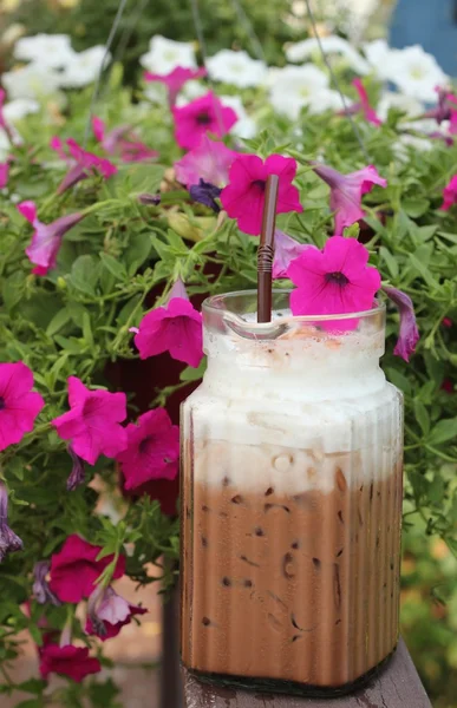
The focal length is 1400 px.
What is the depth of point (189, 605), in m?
0.540
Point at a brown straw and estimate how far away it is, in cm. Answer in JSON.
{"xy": [267, 250], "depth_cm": 51.7}
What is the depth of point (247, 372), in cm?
51.1
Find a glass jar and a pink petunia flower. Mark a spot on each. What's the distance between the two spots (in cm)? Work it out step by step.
Glass jar: at (291, 500), depth ≈ 50.9 cm
Pink petunia flower: at (333, 279), depth ≈ 52.1 cm
Offset across the image ≈ 8.3 cm
Depth offset = 52.1 − 50.9 = 1.2 cm
Distance = √(offset across the image² + depth offset²) = √(8.3² + 1.2²) = 8.4 cm
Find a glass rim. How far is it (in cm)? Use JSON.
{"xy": [287, 319], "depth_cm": 50.4}
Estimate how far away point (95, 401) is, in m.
0.569
